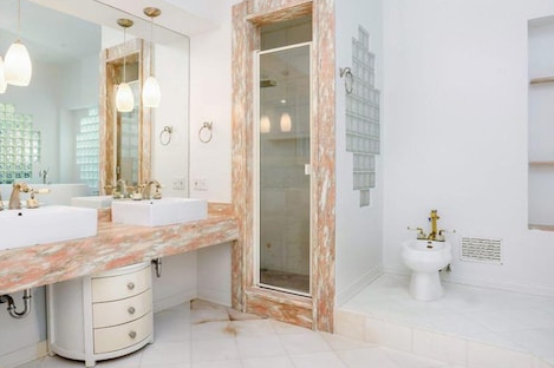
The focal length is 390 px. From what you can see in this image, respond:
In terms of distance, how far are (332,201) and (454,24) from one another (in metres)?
2.04

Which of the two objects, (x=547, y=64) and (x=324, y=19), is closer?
(x=324, y=19)

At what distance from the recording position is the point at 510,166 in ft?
10.9

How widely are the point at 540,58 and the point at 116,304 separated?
3755 millimetres

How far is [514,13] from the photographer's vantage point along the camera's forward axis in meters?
3.26

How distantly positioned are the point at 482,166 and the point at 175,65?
277cm

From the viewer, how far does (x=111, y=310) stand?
2.30 m

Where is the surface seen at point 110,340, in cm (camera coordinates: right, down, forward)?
(-100, 94, 229)

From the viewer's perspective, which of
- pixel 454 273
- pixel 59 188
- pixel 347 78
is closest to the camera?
pixel 59 188

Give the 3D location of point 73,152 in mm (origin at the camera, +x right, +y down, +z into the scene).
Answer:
(-1380, -212, 2524)

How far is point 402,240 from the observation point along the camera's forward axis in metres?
3.79

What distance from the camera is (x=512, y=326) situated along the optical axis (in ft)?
8.64

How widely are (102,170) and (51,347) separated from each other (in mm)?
1191

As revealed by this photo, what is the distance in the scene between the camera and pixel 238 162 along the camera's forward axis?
3122mm

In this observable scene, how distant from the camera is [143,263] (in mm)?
2462

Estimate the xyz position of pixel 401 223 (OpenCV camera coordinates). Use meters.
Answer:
(1.16, 0.37, 3.80)

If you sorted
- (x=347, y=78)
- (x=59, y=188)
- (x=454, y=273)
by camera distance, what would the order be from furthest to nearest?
(x=454, y=273) → (x=347, y=78) → (x=59, y=188)

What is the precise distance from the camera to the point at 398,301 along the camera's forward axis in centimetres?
304

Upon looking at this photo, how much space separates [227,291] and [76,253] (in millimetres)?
1558

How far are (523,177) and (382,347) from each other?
184cm

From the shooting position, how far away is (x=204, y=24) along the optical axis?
315 cm

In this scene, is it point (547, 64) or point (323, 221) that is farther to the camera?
point (547, 64)
